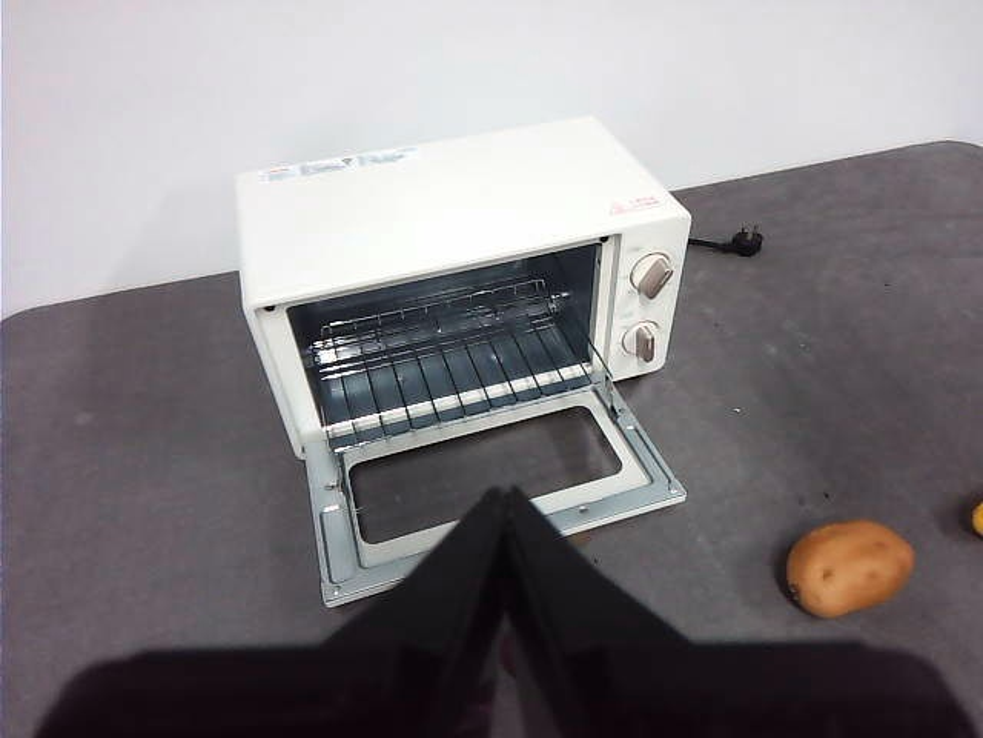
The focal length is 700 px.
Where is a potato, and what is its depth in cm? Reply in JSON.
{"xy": [851, 565], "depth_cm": 50.1}
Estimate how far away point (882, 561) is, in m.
0.50
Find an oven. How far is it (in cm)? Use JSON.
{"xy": [446, 292], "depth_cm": 74.7}
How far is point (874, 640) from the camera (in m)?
0.52
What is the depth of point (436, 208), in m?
0.58
